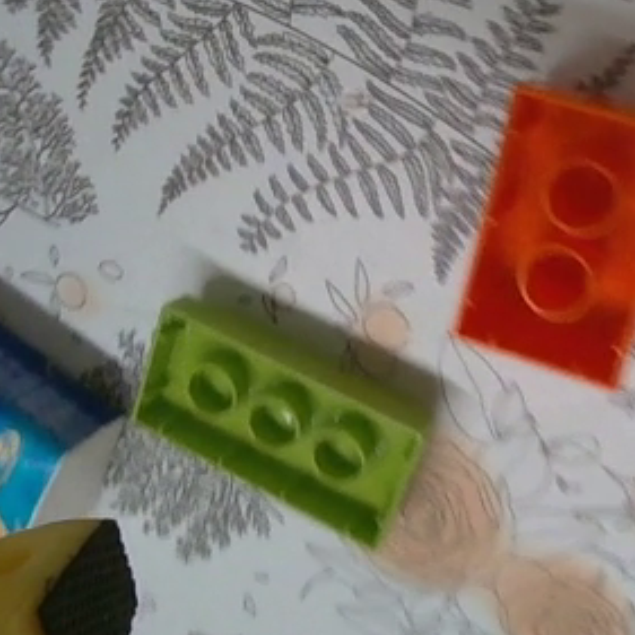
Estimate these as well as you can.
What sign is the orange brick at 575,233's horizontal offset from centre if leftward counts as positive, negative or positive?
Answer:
negative
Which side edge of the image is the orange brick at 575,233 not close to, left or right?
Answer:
left
